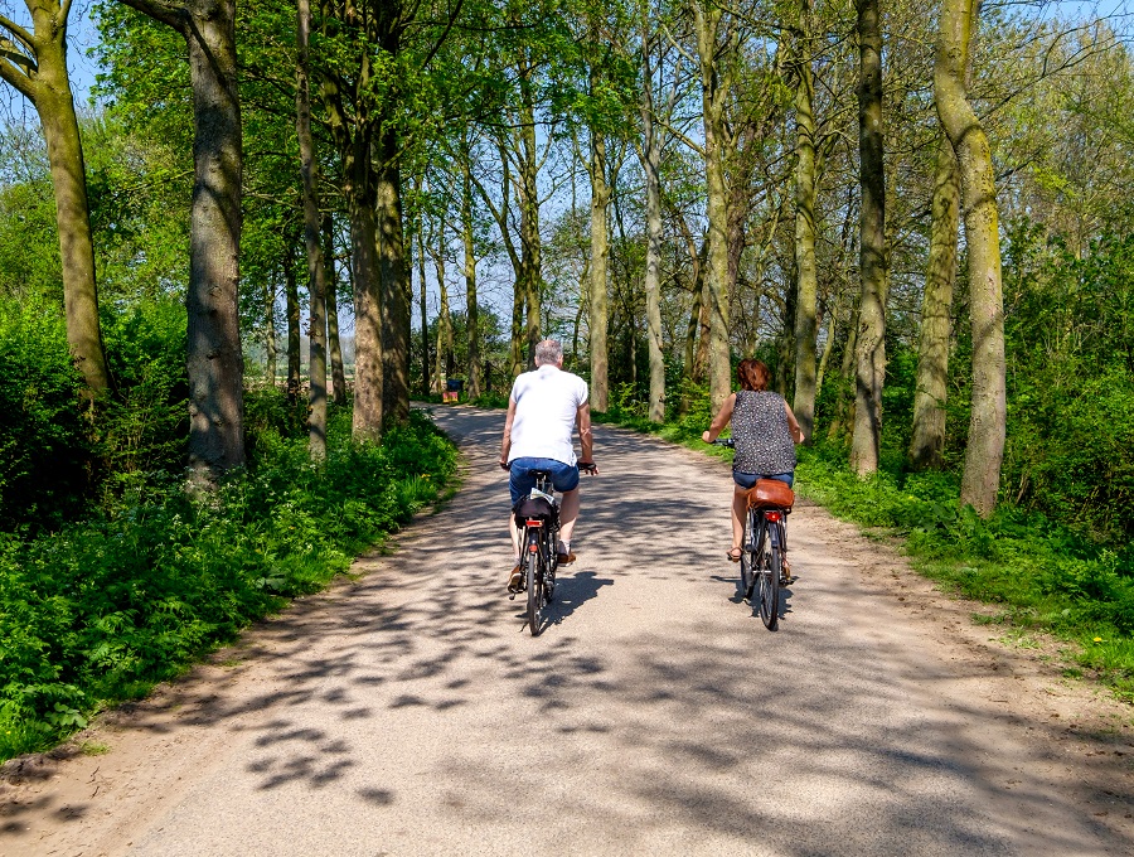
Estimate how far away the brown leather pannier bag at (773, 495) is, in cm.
674.2
